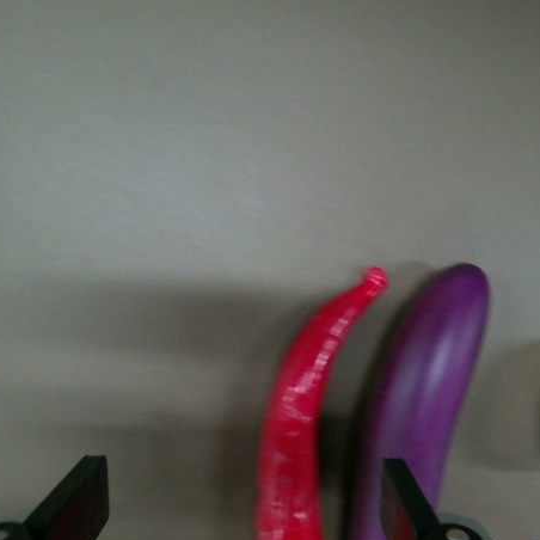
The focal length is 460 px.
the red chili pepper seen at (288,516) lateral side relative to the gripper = right
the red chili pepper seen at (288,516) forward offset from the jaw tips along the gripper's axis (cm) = 4.9
